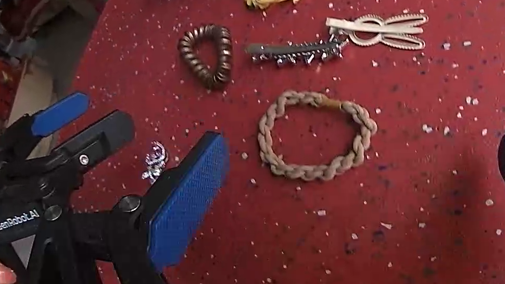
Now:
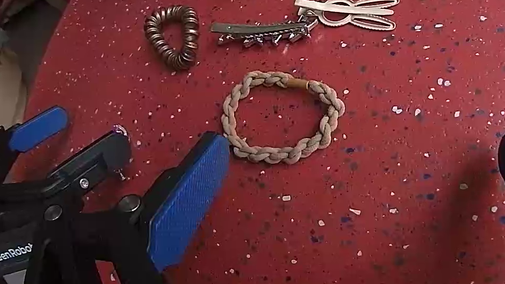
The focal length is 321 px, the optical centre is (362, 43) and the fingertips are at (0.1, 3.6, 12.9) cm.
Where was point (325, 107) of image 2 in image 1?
[358, 127]
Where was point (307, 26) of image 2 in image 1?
[338, 46]
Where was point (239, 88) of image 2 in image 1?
[274, 108]
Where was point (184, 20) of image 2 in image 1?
[217, 40]
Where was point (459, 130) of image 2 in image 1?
[486, 148]
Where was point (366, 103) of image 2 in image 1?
[397, 122]
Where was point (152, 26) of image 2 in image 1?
[186, 46]
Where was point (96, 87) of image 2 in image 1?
[131, 103]
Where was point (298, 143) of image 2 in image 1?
[333, 161]
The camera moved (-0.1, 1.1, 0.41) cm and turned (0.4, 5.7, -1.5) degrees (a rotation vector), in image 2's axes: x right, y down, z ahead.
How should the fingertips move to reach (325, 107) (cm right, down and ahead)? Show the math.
Match in image 1: (358, 127)
Lens distortion: small
With the camera's turn undone = (358, 127) rotated by (-0.4, -5.7, 1.5) degrees = (324, 129)
Parallax in y = 129 - 107 = 22 px
Pixels from centre = 129 - 43 = 86 px
Depth = (focal length * move down - pixels from centre * move ahead) / parallax = (321 * 1.1 - 86 * 0.41) / 22 = (353.1 - 35.26) / 22 = 317.84 / 22 = 14.4 cm
Right of the camera = (x - centre x) * depth / focal length = (325 - 362) * 14.4 / 321 = -1.7 cm
Down from the camera = (y - centre y) * depth / focal length = (107 - 43) * 14.4 / 321 = 2.9 cm
Offset = (right, down, depth) - fingertips = (-1.7, 2.9, 14.4) - (0.1, 3.6, 12.9) = (-1.8, -0.7, 1.5) cm
Between the fingers? no
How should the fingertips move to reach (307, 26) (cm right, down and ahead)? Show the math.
Match in image 1: (338, 46)
Lens distortion: small
With the camera's turn undone = (338, 46) rotated by (-0.4, -5.7, 1.5) degrees = (305, 47)
Parallax in y = 47 - 26 = 21 px
Pixels from centre = 47 - 43 = 4 px
Depth = (focal length * move down - pixels from centre * move ahead) / parallax = (321 * 1.1 - 4 * 0.41) / 21 = (353.1 - 1.64) / 21 = 351.46 / 21 = 16.7 cm
Right of the camera = (x - centre x) * depth / focal length = (307 - 362) * 16.7 / 321 = -2.9 cm
Down from the camera = (y - centre y) * depth / focal length = (26 - 43) * 16.7 / 321 = -0.9 cm
Offset = (right, down, depth) - fingertips = (-2.9, -0.9, 16.7) - (0.1, 3.6, 12.9) = (-3.0, -4.5, 3.8) cm
Between the fingers? no
